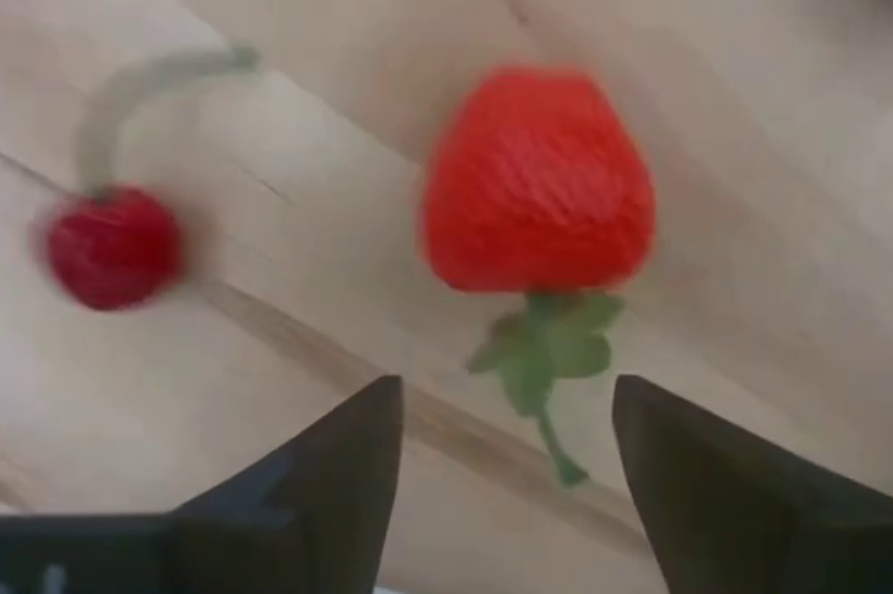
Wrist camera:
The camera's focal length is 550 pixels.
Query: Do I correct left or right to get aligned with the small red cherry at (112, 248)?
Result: Left.
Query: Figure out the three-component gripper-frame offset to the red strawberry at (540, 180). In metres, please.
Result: Right: 0.001m, then up: 0.043m, then back: 0.013m.
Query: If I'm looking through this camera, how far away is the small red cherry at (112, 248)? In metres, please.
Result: 0.108m.
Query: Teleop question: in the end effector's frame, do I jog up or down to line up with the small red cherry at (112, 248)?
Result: Up.
